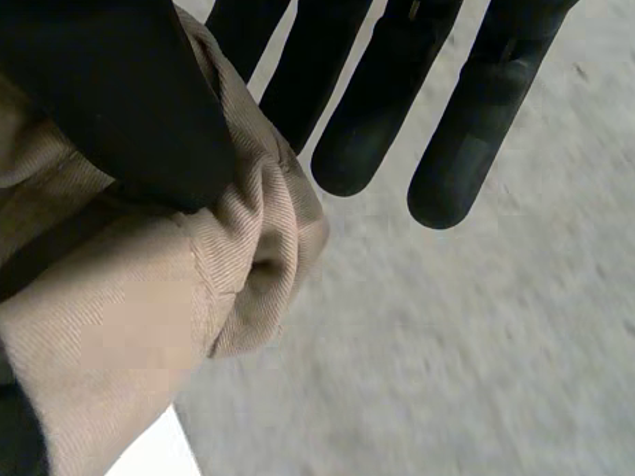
Question: I need the actual distance from the point at <338, 30> to the point at <403, 279>, not the on-screen one. Answer in metres. Digits only.
Answer: 0.416

Question: What's the depth of the point at <552, 220> in this frame (metres)? Digits only.
Answer: 0.533

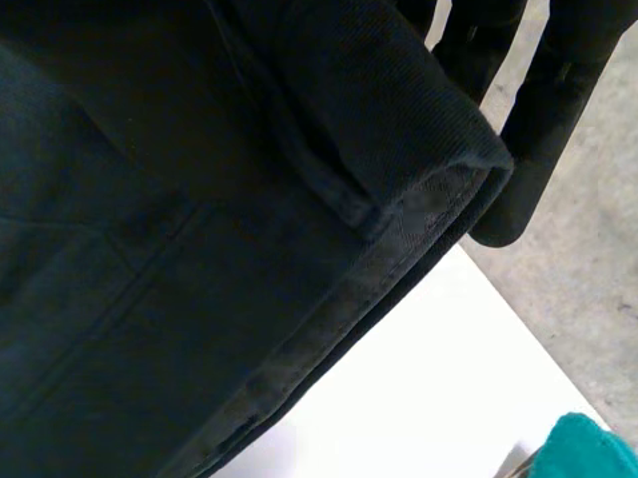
Question: I need the actual distance from the point at <353, 383> to the point at <627, 44>, not the on-screen one. Answer in metres. Digits only.
Answer: 0.440

Question: What's the depth of the point at <611, 258> in this frame (metres)? Digits only.
Answer: 0.572

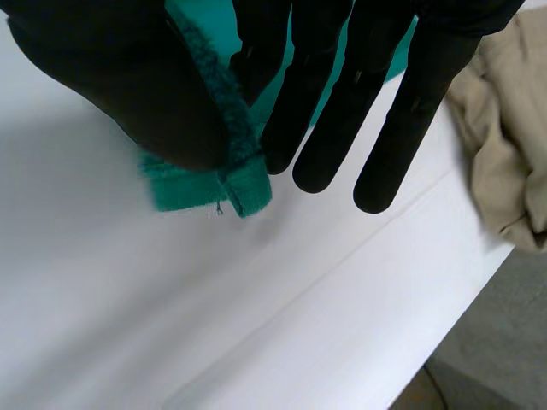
Question: I need the actual distance from the point at <201, 14> to the point at <221, 222>, not the on-screen one. Answer in metres. Digits only.
Answer: 0.130

Question: What's the depth of the point at <399, 137> in this frame (metres)? Digits only.
Answer: 0.118

